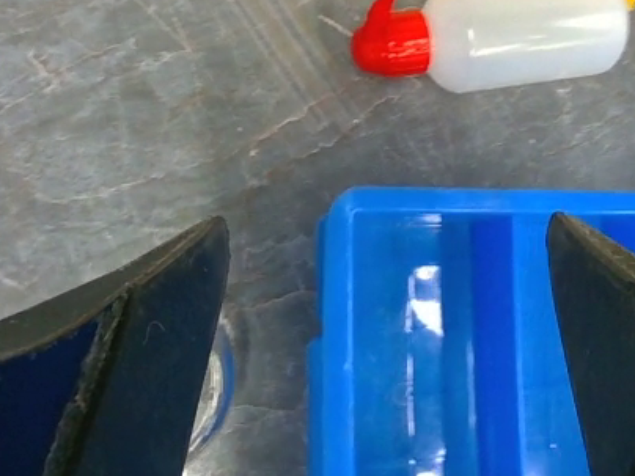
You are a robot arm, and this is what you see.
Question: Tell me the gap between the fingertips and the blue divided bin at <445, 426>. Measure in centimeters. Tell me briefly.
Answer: The blue divided bin at <445, 426> lies roughly 21.8 centimeters from the fingertips.

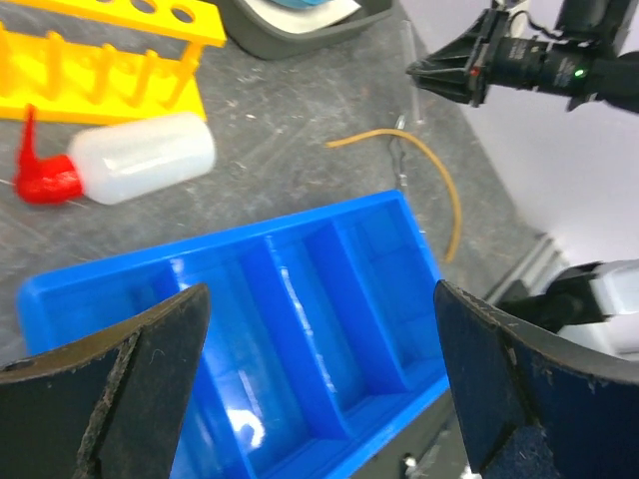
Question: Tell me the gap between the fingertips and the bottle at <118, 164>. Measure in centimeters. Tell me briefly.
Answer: The bottle at <118, 164> lies roughly 22.7 centimeters from the fingertips.

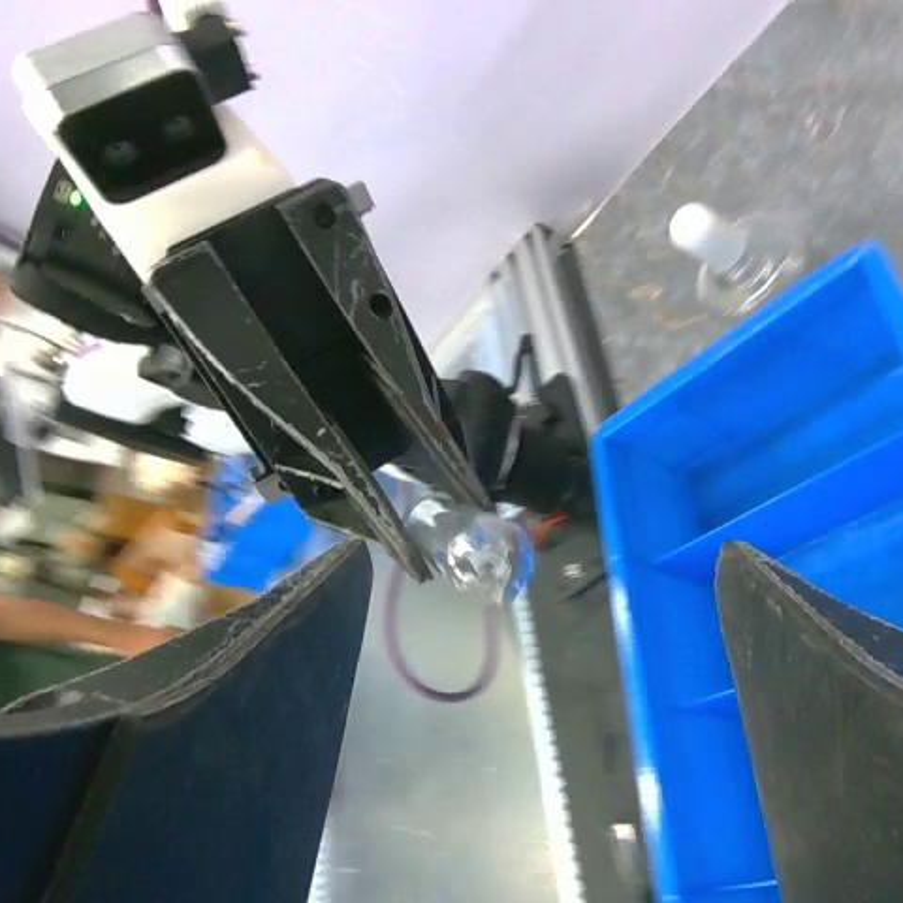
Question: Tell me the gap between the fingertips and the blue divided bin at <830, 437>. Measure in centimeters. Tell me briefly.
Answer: The blue divided bin at <830, 437> lies roughly 32.3 centimeters from the fingertips.

